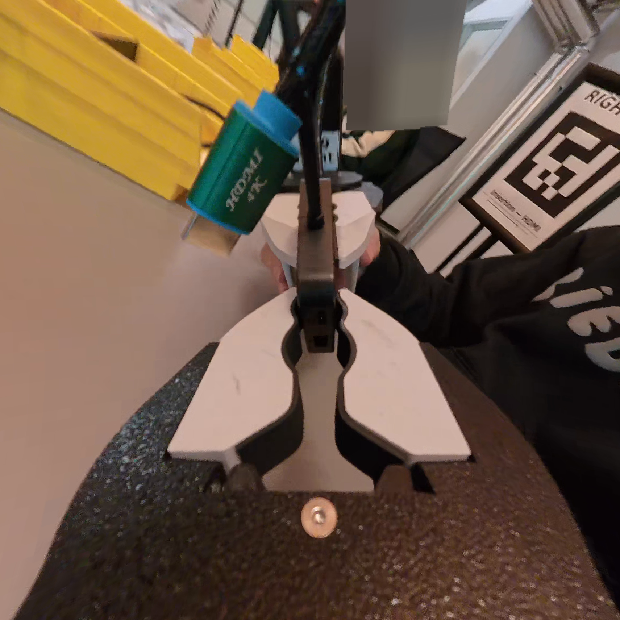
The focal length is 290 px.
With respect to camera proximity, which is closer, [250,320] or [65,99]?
[250,320]

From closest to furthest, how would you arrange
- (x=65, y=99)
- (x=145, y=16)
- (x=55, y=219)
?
1. (x=55, y=219)
2. (x=65, y=99)
3. (x=145, y=16)

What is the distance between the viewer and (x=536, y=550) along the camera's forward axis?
0.150 feet

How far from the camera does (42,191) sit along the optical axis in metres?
0.25

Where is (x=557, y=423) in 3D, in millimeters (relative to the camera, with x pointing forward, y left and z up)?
(259, -230, -105)

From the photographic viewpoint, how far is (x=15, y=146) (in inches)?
10.42

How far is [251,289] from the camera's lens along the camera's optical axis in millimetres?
310

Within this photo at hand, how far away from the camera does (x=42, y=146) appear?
28.3 centimetres

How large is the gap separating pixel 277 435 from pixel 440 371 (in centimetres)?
4.8

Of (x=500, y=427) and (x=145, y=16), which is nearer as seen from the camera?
(x=500, y=427)

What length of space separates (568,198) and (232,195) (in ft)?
2.37

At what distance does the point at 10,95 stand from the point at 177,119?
0.15 meters

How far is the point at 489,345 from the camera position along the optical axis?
1.039 feet

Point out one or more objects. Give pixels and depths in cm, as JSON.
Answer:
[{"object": "green HDMI plug", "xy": [242, 173], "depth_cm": 8.7}, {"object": "framed marker sign", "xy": [561, 157], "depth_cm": 56.7}, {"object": "switch", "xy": [314, 270], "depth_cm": 10.4}]

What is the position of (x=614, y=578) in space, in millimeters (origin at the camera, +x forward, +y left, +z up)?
(206, -231, -204)

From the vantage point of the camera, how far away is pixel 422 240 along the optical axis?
389.6 cm

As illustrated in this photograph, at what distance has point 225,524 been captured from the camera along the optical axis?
4.8 cm
